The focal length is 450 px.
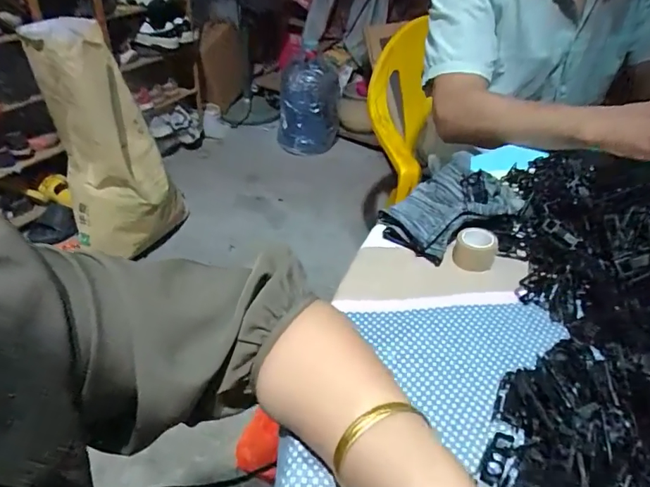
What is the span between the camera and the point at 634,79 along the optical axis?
0.895m

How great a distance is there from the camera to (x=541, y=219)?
43.9 centimetres

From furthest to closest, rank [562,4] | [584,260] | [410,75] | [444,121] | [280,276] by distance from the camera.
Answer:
1. [410,75]
2. [562,4]
3. [444,121]
4. [584,260]
5. [280,276]

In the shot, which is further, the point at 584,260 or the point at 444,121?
the point at 444,121

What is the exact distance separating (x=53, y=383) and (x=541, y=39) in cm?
93.5

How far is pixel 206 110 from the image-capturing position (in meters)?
2.529

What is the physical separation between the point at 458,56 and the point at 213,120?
198.1cm

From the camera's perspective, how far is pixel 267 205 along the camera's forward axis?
82.62 inches

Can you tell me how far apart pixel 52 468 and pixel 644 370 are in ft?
1.141

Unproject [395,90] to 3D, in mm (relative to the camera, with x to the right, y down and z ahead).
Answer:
(208, -450, 1328)

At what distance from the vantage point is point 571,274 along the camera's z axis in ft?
1.256

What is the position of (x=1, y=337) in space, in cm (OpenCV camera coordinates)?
(-13.3, 3.9, 19.1)

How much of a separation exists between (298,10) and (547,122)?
7.826 ft

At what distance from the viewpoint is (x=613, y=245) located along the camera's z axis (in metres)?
0.370

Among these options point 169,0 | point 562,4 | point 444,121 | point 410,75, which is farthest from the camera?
point 169,0

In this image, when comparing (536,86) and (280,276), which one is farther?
(536,86)

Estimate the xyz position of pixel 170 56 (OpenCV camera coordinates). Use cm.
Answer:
(-75.6, -91.6, 225.0)

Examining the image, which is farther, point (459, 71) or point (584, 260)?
point (459, 71)

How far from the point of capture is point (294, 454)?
11.28 inches

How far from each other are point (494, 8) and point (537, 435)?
2.508 feet

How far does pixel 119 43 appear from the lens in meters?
2.018

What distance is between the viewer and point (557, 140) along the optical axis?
62.8 cm

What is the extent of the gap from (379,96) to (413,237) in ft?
2.713
